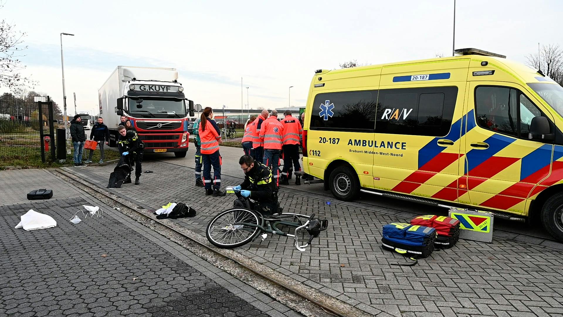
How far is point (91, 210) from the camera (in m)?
7.523
